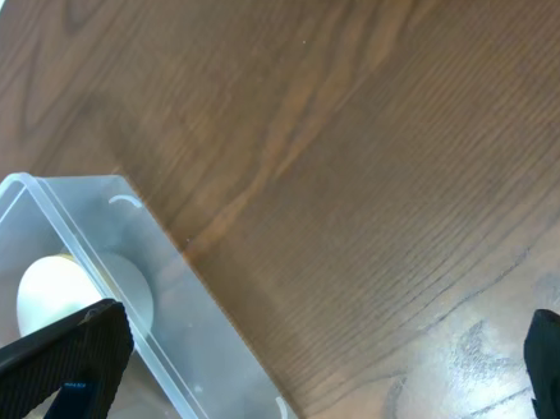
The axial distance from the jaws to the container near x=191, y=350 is 21.9 centimetres.
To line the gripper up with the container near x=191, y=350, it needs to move 12.6 centimetres left.
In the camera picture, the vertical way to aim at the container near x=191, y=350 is down.
